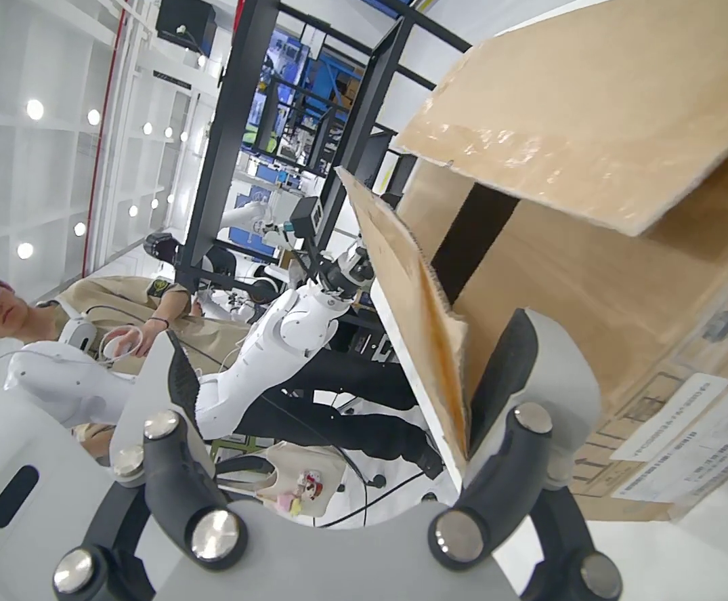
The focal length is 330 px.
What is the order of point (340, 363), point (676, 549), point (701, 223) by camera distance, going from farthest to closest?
1. point (340, 363)
2. point (676, 549)
3. point (701, 223)

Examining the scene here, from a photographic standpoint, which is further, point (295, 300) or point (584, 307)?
point (295, 300)

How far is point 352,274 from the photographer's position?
17.99 inches

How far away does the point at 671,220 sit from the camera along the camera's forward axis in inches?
4.63

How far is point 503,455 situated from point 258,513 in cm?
5.2

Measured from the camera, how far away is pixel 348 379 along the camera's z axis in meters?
1.01

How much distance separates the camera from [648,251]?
4.83 inches

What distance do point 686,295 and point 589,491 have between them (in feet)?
0.35

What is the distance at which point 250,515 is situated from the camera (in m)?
0.06

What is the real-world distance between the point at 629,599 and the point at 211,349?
920 millimetres

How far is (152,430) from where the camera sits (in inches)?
2.94

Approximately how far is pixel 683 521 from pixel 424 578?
261 millimetres

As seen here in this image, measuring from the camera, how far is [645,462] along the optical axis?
6.01 inches

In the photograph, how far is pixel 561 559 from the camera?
0.07m

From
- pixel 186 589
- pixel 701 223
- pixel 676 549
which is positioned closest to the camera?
pixel 186 589

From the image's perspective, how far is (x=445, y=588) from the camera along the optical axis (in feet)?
0.17

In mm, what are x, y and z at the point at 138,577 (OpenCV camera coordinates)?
(-48, 59, 65)

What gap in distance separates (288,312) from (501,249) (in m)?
0.38

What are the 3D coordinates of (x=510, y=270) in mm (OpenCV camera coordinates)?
(81, -16, 184)

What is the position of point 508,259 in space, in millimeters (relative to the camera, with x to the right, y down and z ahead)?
(82, -22, 187)

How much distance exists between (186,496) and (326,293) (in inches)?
16.63

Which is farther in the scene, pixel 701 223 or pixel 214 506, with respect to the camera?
pixel 701 223
